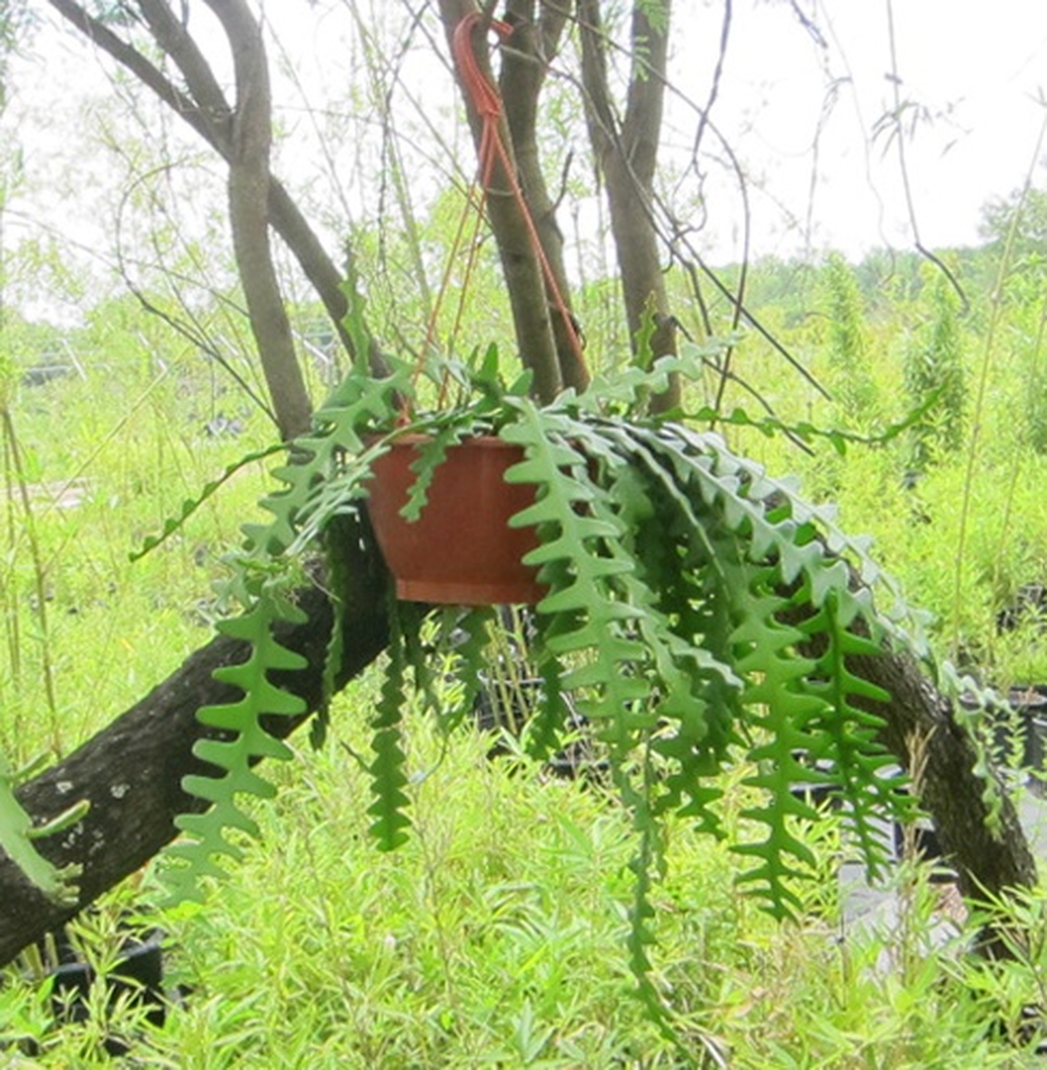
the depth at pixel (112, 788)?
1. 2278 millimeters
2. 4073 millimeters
1.
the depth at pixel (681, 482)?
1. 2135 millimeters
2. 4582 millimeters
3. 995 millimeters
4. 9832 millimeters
1.
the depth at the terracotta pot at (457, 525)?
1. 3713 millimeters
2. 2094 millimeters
2.
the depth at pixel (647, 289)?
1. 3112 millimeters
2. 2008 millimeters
1.
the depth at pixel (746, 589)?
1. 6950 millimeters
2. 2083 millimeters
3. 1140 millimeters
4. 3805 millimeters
2.
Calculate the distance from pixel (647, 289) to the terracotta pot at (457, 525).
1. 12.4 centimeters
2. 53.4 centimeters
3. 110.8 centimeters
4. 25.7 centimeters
3.
